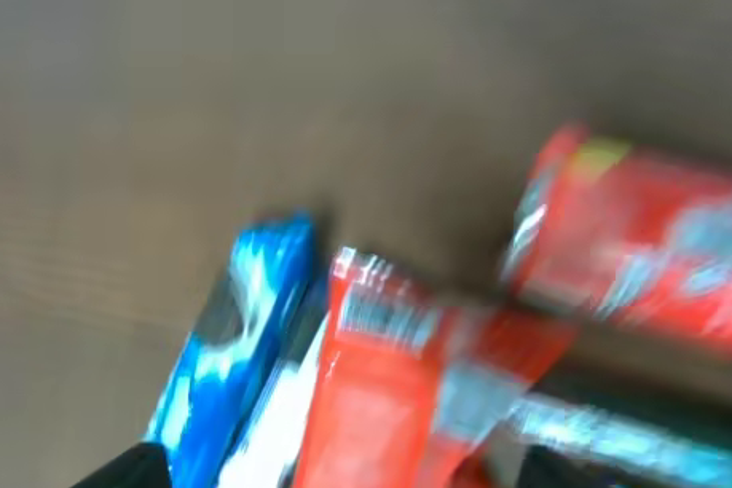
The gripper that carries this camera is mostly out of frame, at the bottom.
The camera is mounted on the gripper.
How far is the blue packet at (230, 351) laterally from where the fingertips are?
left 2.0 in

How far off is the can at (676, 247) from the fingertips in each gripper direction?
right 4.9 in, then up 0.1 in, then forward 4.1 in

Along the direction of approach, how far does the blue packet at (230, 351) lie ahead of the tips?
5.2 in

How much farther forward along the approach axis is the red snack packet at (415, 397) than the fingertips?
4.0 in

